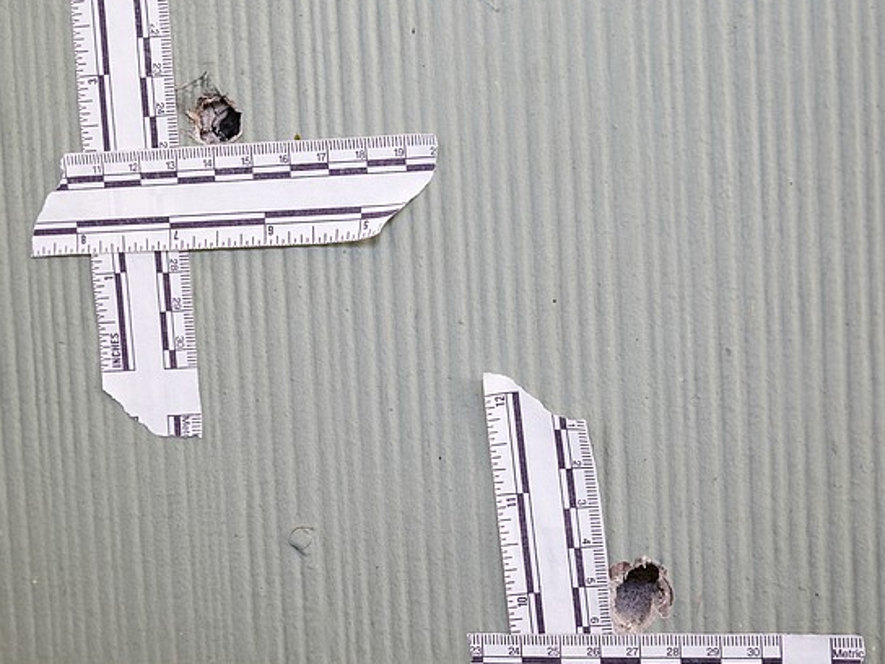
The horizontal ruler strip at x=223, y=214 has a depth from the camera of forty-one centimetres.
The Euclidean distance from the horizontal ruler strip at x=223, y=214 to the vertical ruler strip at x=130, y=121 measures four centimetres.
The vertical ruler strip at x=130, y=121 has a depth from the camera of forty-one centimetres.
In camera coordinates, the spot at pixel x=252, y=526 has a depth of forty-one centimetres.
